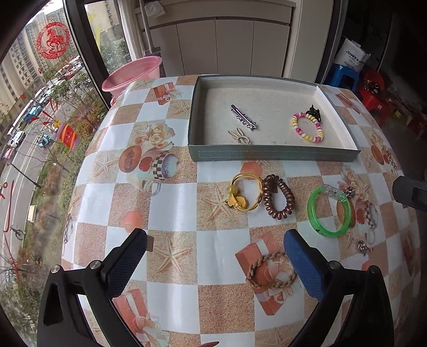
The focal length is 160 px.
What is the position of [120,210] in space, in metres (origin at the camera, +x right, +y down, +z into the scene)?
(-0.131, 0.038, 0.200)

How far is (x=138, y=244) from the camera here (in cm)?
9.2

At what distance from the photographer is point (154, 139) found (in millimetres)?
257

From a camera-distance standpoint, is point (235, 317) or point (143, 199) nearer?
point (235, 317)

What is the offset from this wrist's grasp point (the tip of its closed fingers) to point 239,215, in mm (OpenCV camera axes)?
(30, 6, 68)

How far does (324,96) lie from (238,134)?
9.65 inches

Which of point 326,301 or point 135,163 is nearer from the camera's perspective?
point 326,301

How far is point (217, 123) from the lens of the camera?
0.891 ft

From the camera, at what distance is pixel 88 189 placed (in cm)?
21.1

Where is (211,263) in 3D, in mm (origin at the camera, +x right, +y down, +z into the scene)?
(-4, 92, 174)

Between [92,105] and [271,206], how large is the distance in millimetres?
1135

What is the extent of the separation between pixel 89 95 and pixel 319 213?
120.4cm

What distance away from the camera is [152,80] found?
364mm

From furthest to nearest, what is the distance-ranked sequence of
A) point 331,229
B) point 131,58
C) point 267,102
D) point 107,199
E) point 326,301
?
1. point 131,58
2. point 267,102
3. point 107,199
4. point 331,229
5. point 326,301

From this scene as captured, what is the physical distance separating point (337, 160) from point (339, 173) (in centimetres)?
2.3

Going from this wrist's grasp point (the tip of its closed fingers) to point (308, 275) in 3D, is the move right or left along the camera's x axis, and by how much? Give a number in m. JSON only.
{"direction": "right", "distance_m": 0.050}

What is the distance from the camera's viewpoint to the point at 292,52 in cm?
88.7

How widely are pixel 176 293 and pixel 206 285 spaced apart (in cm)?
3.7

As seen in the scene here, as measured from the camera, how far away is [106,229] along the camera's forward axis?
7.29 inches

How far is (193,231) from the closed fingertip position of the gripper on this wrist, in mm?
71

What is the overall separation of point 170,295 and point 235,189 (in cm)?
15.4

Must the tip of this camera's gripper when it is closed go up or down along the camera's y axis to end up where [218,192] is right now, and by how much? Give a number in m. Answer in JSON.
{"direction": "up", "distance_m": 0.022}

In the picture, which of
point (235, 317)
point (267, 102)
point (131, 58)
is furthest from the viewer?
point (131, 58)

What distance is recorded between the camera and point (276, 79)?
0.30 meters

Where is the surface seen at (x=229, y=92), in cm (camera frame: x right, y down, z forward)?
(3.1, -19.5, 31.8)

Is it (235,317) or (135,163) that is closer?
(235,317)

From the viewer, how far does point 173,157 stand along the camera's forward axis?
0.24 m
